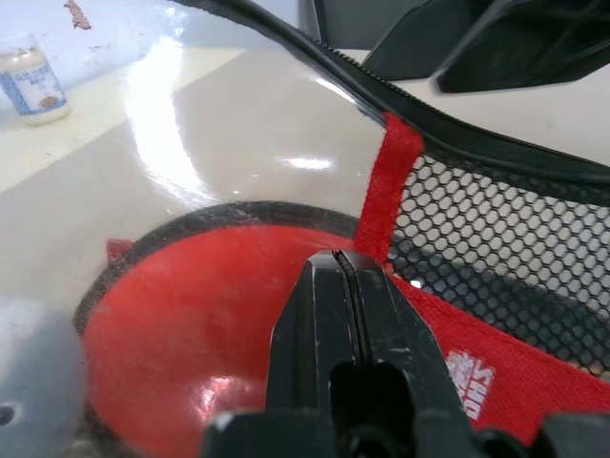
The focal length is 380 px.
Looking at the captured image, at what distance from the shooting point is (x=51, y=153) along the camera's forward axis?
1.336 ft

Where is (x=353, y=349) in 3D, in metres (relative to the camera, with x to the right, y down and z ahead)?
(0.007, 0.019, 0.061)

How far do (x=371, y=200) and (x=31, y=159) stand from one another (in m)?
0.434

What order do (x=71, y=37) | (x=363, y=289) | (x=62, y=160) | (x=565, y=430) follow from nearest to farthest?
(x=565, y=430)
(x=363, y=289)
(x=62, y=160)
(x=71, y=37)

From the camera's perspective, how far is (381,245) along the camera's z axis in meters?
0.112

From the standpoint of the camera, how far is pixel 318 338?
62mm

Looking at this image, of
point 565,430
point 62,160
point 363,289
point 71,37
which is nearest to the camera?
point 565,430

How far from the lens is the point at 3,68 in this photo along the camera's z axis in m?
0.429

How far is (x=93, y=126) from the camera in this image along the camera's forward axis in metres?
0.454

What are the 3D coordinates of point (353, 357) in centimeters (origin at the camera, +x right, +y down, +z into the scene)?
(0.7, 2.0, 6.0)

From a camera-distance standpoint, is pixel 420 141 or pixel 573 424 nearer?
pixel 573 424

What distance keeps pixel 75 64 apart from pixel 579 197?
0.715 metres

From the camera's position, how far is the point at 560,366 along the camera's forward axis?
0.331ft

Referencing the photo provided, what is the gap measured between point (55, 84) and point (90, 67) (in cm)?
17.6

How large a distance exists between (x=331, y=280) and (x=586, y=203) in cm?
8.7

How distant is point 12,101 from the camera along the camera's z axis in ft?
1.513

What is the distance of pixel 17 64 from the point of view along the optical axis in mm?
434

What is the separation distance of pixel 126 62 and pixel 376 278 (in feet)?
2.535

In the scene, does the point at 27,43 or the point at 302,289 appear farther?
the point at 27,43

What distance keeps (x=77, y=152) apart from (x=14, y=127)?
0.522ft

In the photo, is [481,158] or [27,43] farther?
[27,43]

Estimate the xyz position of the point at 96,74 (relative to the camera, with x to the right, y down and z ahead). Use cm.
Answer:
(-36.1, -27.0, 63.5)

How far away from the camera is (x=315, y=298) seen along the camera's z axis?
70 mm
